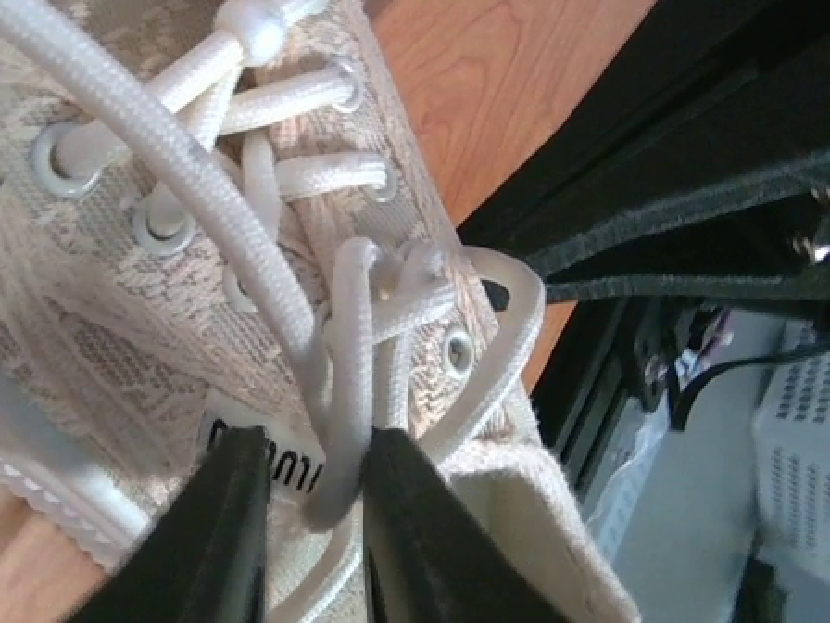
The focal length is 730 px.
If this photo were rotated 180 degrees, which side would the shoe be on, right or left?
Right.

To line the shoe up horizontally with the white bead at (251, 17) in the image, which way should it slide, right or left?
Right.

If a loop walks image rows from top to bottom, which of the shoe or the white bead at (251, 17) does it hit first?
The white bead.

